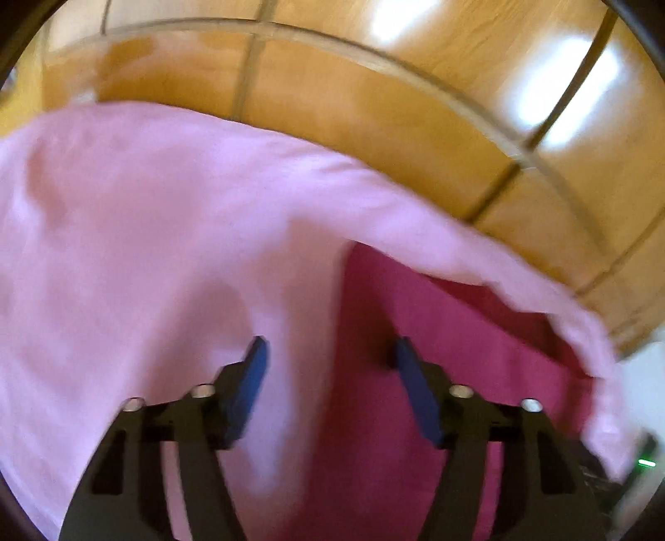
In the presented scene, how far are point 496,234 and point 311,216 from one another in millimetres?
349

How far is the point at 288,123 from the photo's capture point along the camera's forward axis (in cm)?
31.5

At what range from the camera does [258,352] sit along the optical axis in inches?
4.03

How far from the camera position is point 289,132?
0.325m

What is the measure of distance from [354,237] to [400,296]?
68 millimetres

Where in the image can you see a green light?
(646, 462)

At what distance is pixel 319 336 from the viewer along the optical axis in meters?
0.146

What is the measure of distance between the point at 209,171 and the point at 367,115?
214 mm

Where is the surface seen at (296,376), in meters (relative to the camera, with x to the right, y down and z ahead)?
(-0.019, 0.053, 0.128)

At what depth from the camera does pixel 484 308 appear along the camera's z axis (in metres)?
0.212

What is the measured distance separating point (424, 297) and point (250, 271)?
0.112 meters

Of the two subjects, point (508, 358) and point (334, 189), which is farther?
point (334, 189)

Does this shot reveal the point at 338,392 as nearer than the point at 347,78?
Yes

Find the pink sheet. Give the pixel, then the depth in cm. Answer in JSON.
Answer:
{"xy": [146, 250], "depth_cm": 13.6}

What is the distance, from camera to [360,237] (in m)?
0.202

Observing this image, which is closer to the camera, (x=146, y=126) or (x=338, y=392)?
(x=338, y=392)

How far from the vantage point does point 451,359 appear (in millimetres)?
146

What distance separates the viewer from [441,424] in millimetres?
64

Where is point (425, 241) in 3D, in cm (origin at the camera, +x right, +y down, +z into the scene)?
(9.0, -3.3, 23.5)
